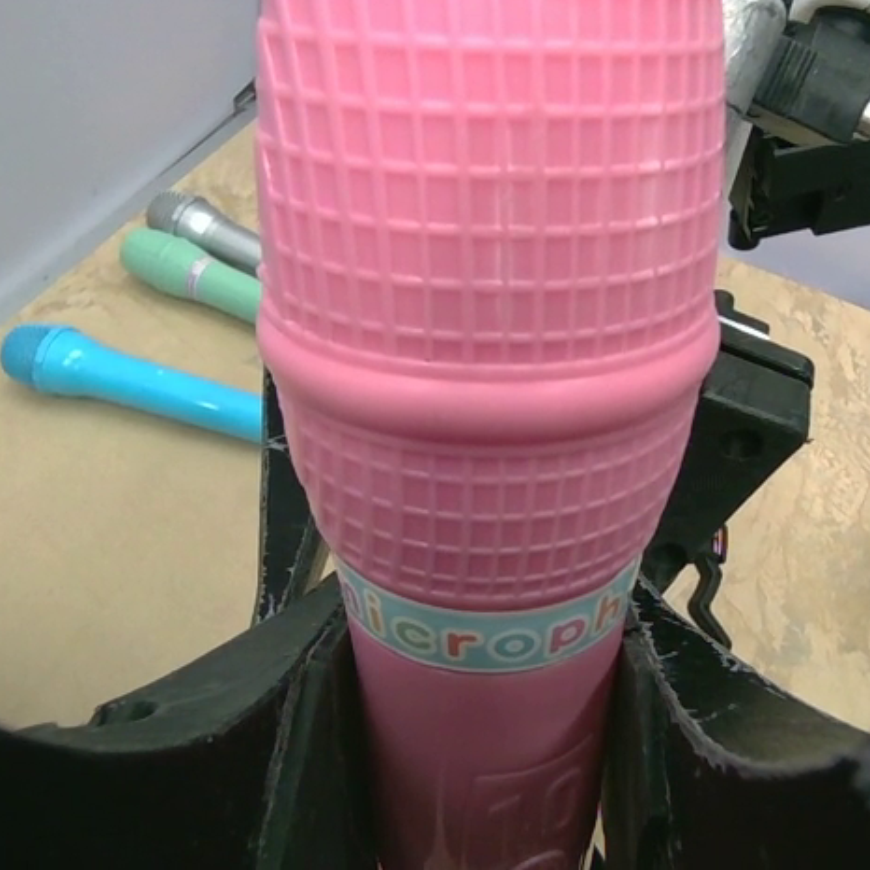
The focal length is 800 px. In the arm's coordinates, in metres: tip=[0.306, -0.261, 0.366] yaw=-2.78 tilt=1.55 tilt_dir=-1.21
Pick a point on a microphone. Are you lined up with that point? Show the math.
Microphone: pixel (484, 348)
Spot straight below the gripper: below the image
Offset right in the image ~ -0.008 m
Offset up in the image ~ -0.030 m (measured in the arm's xy plane; from this camera angle, the point appears above the landing spot)
Image right, in the arm's axes = (cos(yaw), sin(yaw)) = (cos(-2.78), sin(-2.78)) = (-0.935, -0.354)
Image up, in the arm's axes = (-sin(yaw), cos(yaw)) = (0.354, -0.935)
Move = offset right * image right + offset up * image up = -0.008 * (-0.935, -0.354) + (-0.030) * (0.354, -0.935) = (-0.003, 0.031) m
Goal = tip + move = (0.306, -0.261) + (-0.003, 0.031) = (0.303, -0.230) m
Length of the move = sqrt((-0.003)**2 + 0.031**2) = 0.031 m
Lined up (within 0.02 m)? 0.031 >= 0.02, so no
